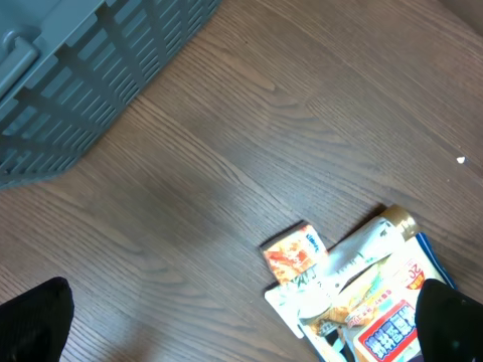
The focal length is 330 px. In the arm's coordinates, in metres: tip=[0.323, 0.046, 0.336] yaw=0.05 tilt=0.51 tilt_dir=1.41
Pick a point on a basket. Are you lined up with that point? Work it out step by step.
Basket: at (35, 68)
Going straight down, the gripper lands at: (209, 216)
Offset right in the picture ≈ -0.109 m
Offset up in the picture ≈ 0.104 m
Picture right, in the arm's axes = (cos(yaw), sin(yaw)) = (cos(0.05), sin(0.05)) = (0.999, 0.050)
Picture up, in the arm's axes = (-sin(yaw), cos(yaw)) = (-0.050, 0.999)
Move = offset right · picture right + offset up · picture up = -0.109 · (0.999, 0.050) + 0.104 · (-0.050, 0.999) = (-0.114, 0.098) m
Goal = tip + move = (0.323, 0.046) + (-0.114, 0.098) = (0.209, 0.144) m
Length of the move = √((-0.114)² + 0.098²) = 0.150 m
Lined up (within 0.02 m)? 0.150 ≥ 0.02, so no
